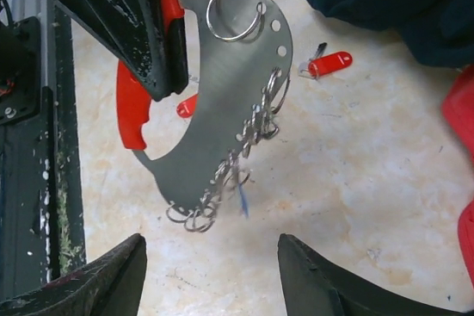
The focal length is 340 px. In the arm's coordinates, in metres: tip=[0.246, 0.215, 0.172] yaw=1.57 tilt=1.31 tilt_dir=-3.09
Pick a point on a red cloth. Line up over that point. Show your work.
Red cloth: pixel (470, 107)
Spot straight below the gripper: (253, 296)
Offset right in the image ≈ 0.190 m
Offset up in the image ≈ 0.137 m
Image right, in the arm's axes = (cos(yaw), sin(yaw)) = (cos(1.57), sin(1.57)) = (0.001, 1.000)
Image up, in the arm's axes = (-sin(yaw), cos(yaw)) = (-1.000, 0.001)
Move = offset right × image right + offset up × image up = 0.190 × (0.001, 1.000) + 0.137 × (-1.000, 0.001) = (-0.137, 0.190) m
Goal = tip + move = (0.246, 0.215) + (-0.137, 0.190) = (0.109, 0.405) m
Length of the move = √((-0.137)² + 0.190²) = 0.234 m
Lined up to begin with (within 0.02 m)? 0.234 ≥ 0.02, so no
